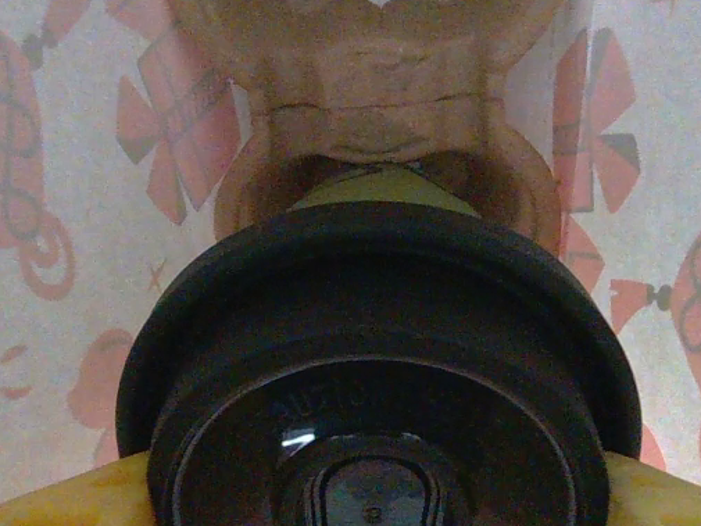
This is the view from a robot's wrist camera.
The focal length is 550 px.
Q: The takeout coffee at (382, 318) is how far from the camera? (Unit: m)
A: 0.068 metres
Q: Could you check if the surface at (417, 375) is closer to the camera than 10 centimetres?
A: yes
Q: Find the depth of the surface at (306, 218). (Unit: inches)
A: 3.1 inches
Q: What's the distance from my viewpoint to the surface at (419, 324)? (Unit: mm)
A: 67 millimetres
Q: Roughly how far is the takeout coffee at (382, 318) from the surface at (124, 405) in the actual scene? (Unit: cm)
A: 4.7 centimetres
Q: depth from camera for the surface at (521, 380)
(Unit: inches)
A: 2.6 inches
